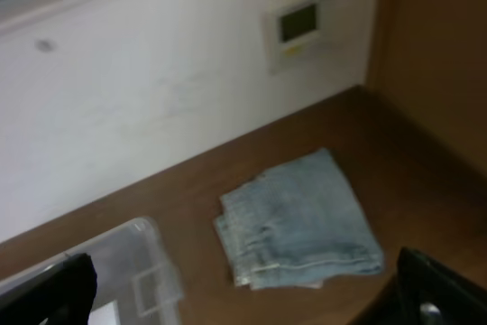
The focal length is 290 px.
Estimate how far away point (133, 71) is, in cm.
50.1
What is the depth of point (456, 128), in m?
0.528
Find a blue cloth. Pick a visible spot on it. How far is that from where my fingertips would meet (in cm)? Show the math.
Where the fingertips would meet: at (233, 269), depth: about 9.5 cm
Blue cloth: at (297, 238), depth: about 47.3 cm
Forward = object depth - fingertip depth = 47.3 - 9.5 = 37.8 cm
Right of the fingertips: about 10.3 cm
Down from the fingertips: about 9.0 cm
Distance = sqrt(forward^2 + right^2 + down^2) = sqrt(37.8^2 + 10.3^2 + 9.0^2) = 40.2 cm
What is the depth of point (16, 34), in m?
0.405
